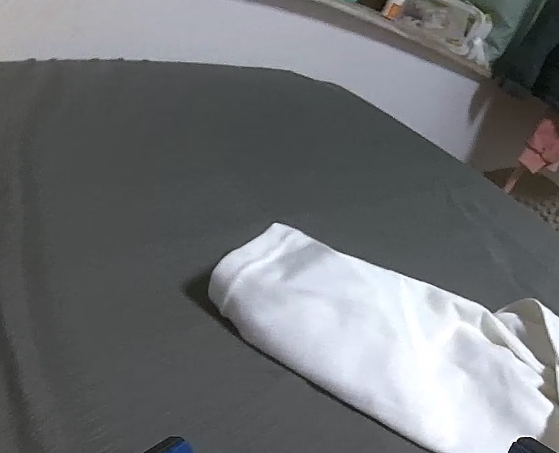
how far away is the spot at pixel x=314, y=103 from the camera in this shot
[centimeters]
Somewhere near 72.8 centimeters.
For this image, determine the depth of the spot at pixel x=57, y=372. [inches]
It's roughly 7.6 inches from the lens.
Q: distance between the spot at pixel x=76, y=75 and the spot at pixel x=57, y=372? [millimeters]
roughly 396 millimeters
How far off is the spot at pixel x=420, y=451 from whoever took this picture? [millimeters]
Roughly 223 millimeters from the viewpoint.
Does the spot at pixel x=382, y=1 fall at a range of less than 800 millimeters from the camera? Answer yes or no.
no
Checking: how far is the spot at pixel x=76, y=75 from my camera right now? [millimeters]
494 millimeters, roughly.
